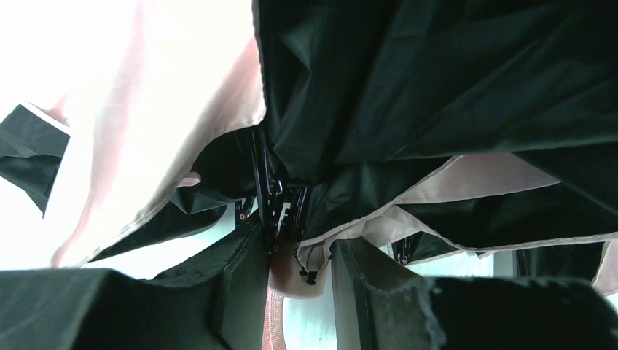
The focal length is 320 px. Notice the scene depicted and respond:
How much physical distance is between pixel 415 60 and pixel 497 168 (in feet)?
0.171

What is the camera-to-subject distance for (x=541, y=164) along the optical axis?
0.103 m

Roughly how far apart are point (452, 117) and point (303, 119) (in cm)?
4.6

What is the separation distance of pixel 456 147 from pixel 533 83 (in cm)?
2.8

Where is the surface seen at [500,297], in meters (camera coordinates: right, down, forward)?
(0.020, 0.012, 0.033)

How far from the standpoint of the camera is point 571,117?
3.66 inches

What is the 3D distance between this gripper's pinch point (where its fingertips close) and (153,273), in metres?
0.119

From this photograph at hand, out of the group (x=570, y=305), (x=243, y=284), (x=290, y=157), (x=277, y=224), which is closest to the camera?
(x=570, y=305)

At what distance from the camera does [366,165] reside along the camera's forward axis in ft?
0.359

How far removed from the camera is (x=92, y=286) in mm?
33

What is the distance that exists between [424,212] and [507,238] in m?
0.032

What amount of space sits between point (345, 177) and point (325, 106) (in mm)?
27

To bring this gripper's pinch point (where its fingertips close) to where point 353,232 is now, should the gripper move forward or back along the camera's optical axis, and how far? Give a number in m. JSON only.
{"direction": "back", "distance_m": 0.029}

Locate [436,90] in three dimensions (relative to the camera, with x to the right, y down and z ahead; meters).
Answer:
(0.037, -0.026, 0.094)

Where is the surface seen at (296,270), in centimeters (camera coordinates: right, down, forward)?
(-0.7, 3.8, 13.1)

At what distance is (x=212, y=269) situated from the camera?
0.255ft

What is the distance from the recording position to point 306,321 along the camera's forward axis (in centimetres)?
17.0

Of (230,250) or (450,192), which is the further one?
(450,192)

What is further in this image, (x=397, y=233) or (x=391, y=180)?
(x=397, y=233)

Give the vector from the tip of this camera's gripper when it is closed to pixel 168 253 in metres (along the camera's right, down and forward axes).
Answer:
(-0.087, 0.031, 0.050)

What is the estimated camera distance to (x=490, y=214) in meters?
0.120

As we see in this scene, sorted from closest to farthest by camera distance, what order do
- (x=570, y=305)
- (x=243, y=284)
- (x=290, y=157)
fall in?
(x=570, y=305) < (x=243, y=284) < (x=290, y=157)

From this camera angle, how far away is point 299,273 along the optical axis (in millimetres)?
132

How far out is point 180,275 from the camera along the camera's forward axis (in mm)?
71

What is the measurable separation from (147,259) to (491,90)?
0.686 ft

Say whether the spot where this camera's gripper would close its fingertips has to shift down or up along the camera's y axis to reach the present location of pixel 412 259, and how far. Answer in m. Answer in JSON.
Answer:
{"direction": "down", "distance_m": 0.023}
